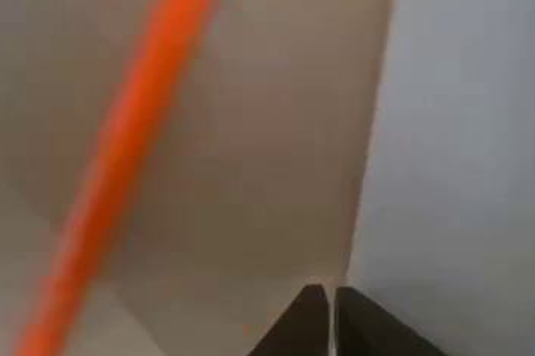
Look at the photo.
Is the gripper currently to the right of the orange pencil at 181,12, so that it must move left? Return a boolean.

true

